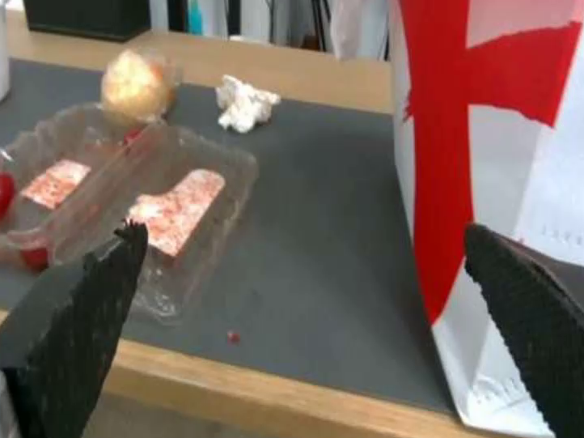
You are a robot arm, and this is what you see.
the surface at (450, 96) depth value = 20 cm
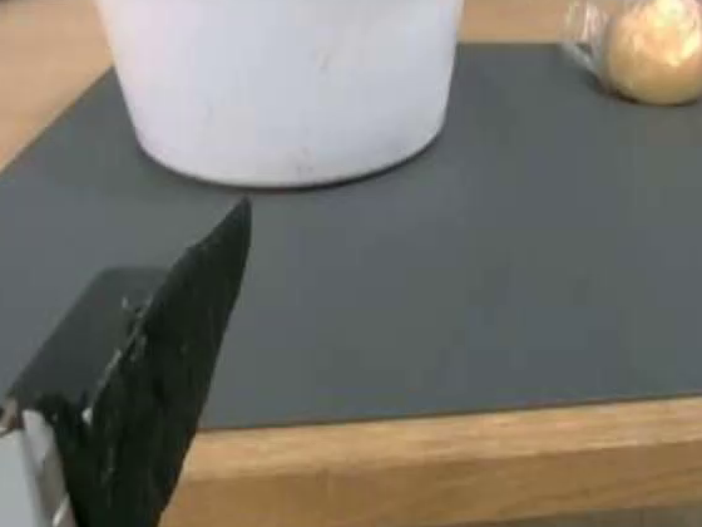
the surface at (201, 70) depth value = 29 cm
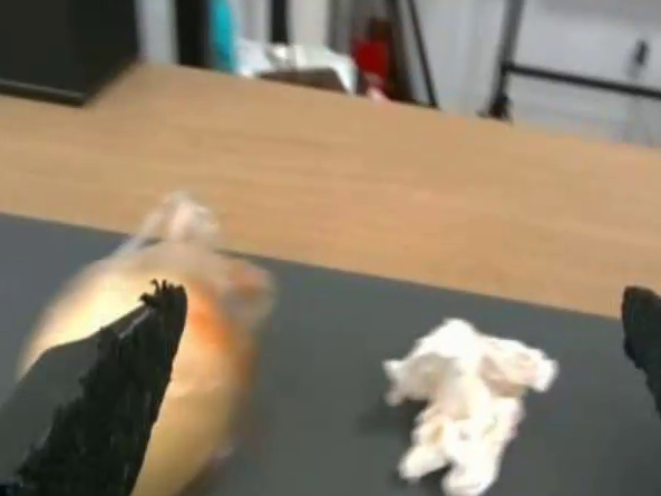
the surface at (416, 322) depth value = 31 cm
